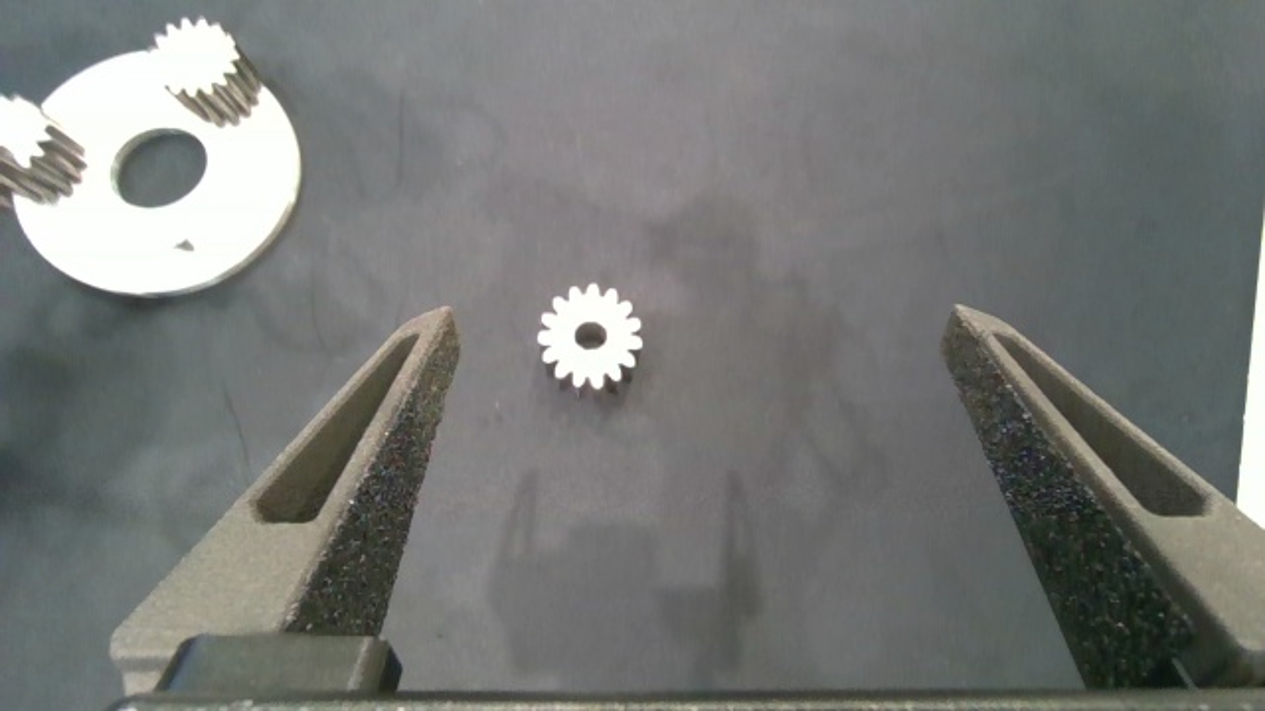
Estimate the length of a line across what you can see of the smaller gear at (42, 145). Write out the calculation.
Physical span ≈ 4.5 cm
Edge pixels: (42, 111), (42, 202)
Span in the image = 202 - 111 = 91 px
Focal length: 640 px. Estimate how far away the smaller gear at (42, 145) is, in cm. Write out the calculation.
Distance = focal length · physical span / span in the image = 640 · 4.5 / 91 = 31.6 cm
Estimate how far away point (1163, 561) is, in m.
0.071
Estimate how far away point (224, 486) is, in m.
0.310
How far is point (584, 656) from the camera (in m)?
0.303
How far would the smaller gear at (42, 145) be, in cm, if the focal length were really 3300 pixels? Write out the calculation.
Distance = focal length · physical span / span in the image = 3300 · 4.5 / 91 = 163.2 cm
